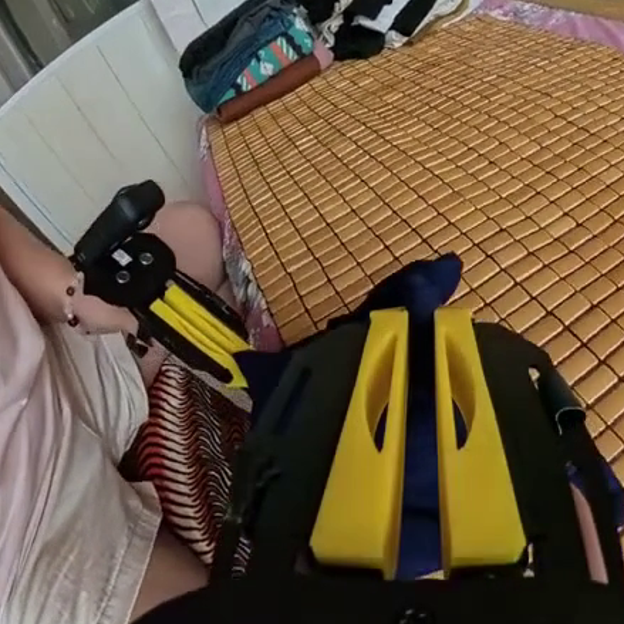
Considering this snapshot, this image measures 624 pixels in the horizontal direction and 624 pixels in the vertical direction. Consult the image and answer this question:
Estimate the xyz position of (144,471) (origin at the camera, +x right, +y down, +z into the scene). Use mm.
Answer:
(-204, 181, 437)

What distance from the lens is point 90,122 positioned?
120.8 centimetres

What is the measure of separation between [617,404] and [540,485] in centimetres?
28.5

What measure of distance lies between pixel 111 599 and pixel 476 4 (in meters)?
1.46

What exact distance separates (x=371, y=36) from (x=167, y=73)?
2.354 ft

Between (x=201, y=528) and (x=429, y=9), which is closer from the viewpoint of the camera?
(x=201, y=528)

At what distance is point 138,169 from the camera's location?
1.40 m

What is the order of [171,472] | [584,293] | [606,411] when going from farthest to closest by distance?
[171,472], [584,293], [606,411]

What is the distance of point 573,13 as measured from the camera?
72.7cm

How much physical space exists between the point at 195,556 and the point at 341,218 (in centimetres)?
43.6

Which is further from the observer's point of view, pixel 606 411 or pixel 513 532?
pixel 606 411

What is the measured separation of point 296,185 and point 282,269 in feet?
0.59

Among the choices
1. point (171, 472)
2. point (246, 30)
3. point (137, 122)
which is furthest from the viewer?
point (137, 122)

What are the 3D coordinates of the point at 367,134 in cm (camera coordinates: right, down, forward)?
(8.4, -30.3, 63.7)

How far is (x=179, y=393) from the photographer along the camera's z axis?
20.71 inches

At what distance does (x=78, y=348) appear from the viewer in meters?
0.43

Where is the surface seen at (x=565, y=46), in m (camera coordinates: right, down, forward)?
(0.501, -0.579, 0.611)

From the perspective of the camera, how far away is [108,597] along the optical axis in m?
0.27

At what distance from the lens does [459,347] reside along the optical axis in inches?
3.66

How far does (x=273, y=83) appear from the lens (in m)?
0.88

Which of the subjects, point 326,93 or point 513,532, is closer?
point 513,532

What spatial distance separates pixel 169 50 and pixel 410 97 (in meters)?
0.91

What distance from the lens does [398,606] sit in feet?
0.15
